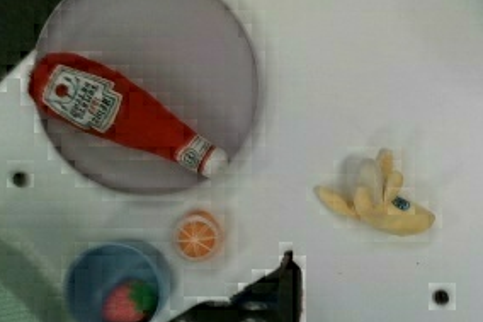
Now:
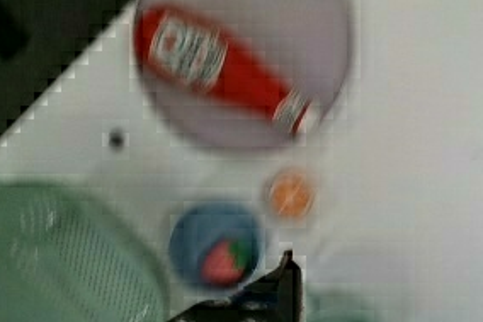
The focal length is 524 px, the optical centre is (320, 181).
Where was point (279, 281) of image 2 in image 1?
on the gripper
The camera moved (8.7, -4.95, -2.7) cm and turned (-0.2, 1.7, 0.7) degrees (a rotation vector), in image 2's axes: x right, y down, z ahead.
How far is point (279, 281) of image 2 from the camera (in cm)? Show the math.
In image 1: it moves with the camera, so can't triangulate
Depth by eye: about 13.7 cm
